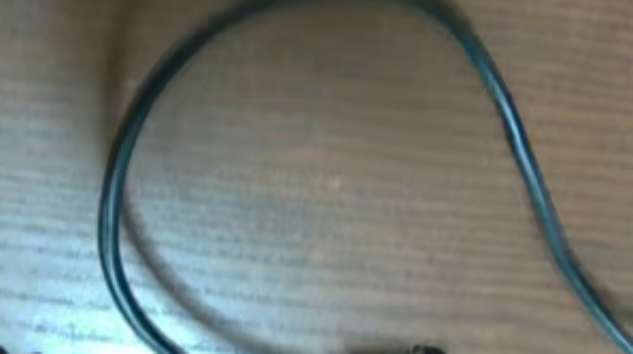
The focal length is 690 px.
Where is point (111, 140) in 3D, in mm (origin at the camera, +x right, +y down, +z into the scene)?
(-51, -9, 167)

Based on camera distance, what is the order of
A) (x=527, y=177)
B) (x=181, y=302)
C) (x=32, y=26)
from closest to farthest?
(x=32, y=26), (x=181, y=302), (x=527, y=177)

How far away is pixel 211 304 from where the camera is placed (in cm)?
18.2

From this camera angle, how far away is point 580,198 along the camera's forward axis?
20.5 cm

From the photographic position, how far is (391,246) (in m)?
0.192

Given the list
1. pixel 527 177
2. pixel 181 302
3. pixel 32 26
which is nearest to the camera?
pixel 32 26

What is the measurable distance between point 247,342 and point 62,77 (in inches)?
3.34

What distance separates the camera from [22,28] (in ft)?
0.513

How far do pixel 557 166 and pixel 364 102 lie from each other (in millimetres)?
59

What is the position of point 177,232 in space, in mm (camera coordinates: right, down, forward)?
(-36, 14, 176)

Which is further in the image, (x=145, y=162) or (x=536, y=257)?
(x=536, y=257)

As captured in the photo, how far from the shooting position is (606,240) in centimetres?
21.0

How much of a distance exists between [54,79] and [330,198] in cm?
7.7

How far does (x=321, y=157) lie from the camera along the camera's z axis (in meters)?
0.183

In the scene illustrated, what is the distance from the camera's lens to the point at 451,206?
0.195 metres

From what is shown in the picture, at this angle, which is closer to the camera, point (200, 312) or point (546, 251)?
point (200, 312)

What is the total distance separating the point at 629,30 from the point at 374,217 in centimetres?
8.7

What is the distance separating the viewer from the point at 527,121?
0.645 feet

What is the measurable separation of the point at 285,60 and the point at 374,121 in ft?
0.095

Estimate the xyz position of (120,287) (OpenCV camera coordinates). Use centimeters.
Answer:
(-5.1, 2.8, 17.4)

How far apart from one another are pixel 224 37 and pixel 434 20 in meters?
0.055

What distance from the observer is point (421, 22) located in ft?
0.601
